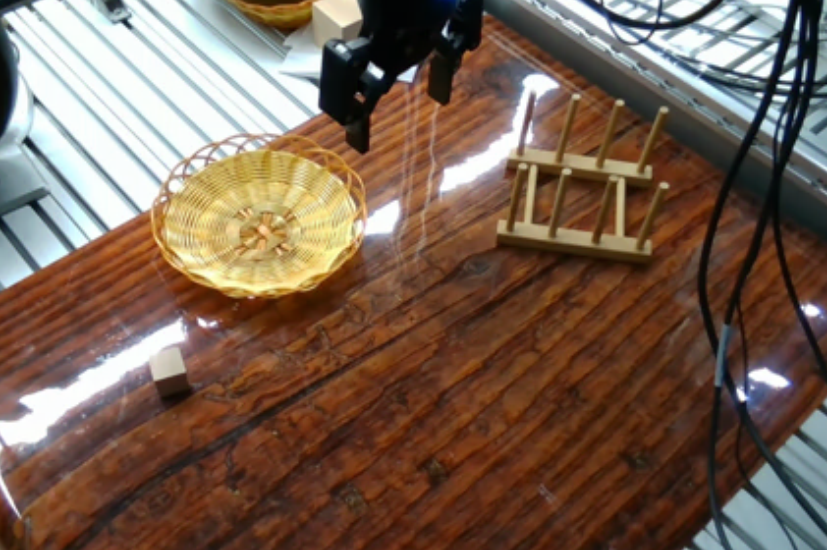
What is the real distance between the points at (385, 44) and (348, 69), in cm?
3.6
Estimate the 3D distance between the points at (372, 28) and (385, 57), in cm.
2.7
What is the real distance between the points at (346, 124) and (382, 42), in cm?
7.7
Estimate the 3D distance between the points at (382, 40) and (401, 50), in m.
0.019
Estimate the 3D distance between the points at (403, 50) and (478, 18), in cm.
8.7
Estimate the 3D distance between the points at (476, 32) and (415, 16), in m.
0.109
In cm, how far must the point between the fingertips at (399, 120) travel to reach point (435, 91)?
4.4
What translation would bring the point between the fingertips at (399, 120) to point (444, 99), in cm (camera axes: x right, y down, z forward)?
3.8, -2.0, 1.1
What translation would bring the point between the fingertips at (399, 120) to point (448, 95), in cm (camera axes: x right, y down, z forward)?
4.1, -2.2, 0.6
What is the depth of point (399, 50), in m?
0.658
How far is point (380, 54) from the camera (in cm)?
65.4
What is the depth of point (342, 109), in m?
0.663
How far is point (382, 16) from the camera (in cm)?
62.9
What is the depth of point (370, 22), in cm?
64.0
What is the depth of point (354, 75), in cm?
64.7
